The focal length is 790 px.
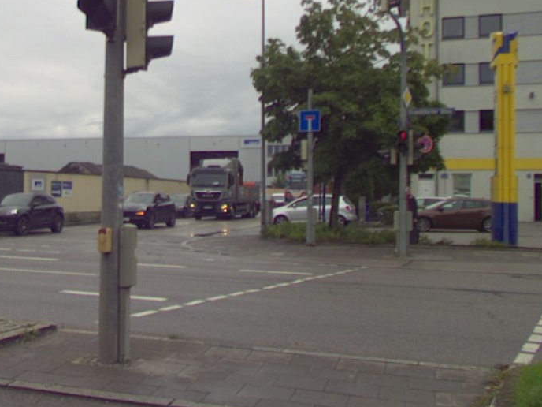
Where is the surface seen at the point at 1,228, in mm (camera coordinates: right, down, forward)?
(-9938, 946, 28151)

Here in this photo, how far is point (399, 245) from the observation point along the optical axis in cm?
2225

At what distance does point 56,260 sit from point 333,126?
971cm

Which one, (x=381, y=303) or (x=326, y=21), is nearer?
(x=381, y=303)

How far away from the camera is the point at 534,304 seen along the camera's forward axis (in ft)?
40.2

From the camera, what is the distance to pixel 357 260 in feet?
67.6

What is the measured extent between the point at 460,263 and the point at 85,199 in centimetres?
2586

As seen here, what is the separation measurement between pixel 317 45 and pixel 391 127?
3.16 m

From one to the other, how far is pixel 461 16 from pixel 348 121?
92.0 feet

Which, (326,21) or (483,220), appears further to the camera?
(483,220)

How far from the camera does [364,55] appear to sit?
2432 cm

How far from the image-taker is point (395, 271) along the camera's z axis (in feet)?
60.1

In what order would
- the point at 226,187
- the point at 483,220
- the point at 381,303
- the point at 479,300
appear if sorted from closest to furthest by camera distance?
the point at 381,303
the point at 479,300
the point at 483,220
the point at 226,187

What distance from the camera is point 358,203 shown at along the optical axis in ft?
150

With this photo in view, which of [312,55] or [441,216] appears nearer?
[312,55]

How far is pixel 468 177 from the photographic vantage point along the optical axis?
49.7 meters

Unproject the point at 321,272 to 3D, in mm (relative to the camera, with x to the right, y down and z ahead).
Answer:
(968, 1382, 17220)

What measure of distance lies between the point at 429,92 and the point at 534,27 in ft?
85.1

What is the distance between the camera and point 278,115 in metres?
25.7

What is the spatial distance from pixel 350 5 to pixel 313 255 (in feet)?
27.8

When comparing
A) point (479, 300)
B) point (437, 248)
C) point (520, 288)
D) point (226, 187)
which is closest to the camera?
point (479, 300)

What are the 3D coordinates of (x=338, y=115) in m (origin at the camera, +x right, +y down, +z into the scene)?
(1.87, -2.51, 24.14)

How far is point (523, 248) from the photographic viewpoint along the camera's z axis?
24.2 m
